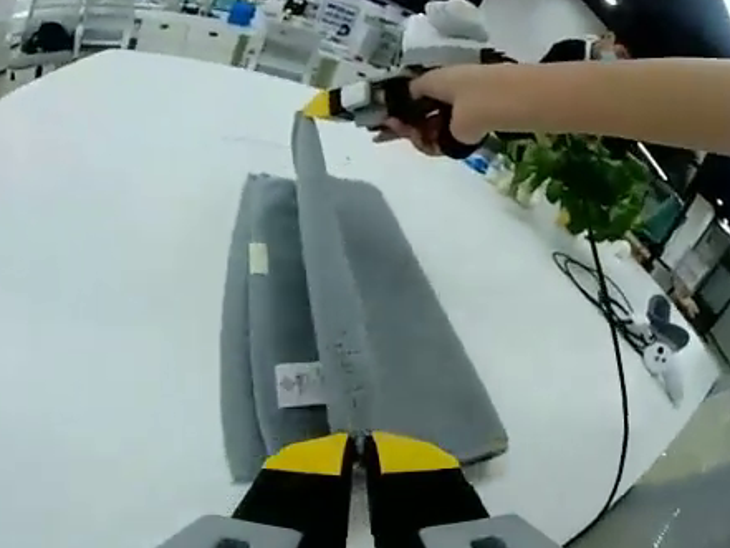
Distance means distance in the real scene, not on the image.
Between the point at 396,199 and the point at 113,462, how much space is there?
482 mm

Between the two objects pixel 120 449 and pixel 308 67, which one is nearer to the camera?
pixel 120 449

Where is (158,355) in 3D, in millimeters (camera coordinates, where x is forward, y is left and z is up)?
(185, 128, -50)

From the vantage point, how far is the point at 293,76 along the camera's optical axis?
7.816 ft

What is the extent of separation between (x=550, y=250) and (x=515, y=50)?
3.154m

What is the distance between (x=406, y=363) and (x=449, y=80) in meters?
0.220

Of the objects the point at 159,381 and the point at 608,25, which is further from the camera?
the point at 608,25

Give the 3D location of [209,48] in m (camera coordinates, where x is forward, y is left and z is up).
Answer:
(2.022, 1.167, 1.663)

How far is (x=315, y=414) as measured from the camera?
19.5 centimetres

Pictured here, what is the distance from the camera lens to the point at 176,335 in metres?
0.203

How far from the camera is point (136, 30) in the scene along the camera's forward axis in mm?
1729

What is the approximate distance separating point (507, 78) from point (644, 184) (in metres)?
0.702

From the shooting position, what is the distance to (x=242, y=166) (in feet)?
1.346

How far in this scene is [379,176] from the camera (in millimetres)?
572

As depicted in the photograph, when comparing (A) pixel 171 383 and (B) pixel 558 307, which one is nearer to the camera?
(A) pixel 171 383

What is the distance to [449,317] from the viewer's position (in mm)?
346

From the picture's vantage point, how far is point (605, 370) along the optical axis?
1.344ft
